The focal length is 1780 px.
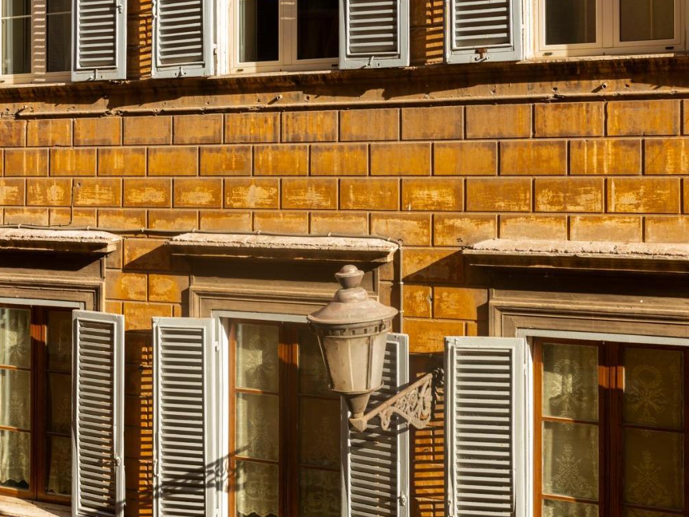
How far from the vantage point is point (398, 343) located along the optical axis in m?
11.9

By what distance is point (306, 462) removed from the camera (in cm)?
1338

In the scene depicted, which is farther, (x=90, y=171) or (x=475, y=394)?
(x=90, y=171)

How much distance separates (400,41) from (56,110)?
11.7ft

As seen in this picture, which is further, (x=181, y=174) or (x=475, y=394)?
(x=181, y=174)

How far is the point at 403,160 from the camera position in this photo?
490 inches

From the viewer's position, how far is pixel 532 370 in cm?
1192

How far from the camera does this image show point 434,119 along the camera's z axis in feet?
40.4

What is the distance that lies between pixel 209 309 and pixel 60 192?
194 cm

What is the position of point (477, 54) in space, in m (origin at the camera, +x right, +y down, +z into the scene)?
(0.90, -1.37, 11.94)

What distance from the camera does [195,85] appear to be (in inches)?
535

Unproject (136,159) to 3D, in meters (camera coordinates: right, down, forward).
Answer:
(-1.63, -0.77, 13.95)

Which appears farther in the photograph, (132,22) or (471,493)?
(132,22)

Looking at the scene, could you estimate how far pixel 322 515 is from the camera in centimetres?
1331

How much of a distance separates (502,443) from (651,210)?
1.76 meters

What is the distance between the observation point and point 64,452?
1483 centimetres

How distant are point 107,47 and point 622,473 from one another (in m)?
5.32

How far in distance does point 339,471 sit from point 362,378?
122 inches

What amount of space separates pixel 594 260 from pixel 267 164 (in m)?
3.09

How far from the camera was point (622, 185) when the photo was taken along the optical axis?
11.4 metres

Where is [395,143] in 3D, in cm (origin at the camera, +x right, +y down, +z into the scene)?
(36, -80, 1248)
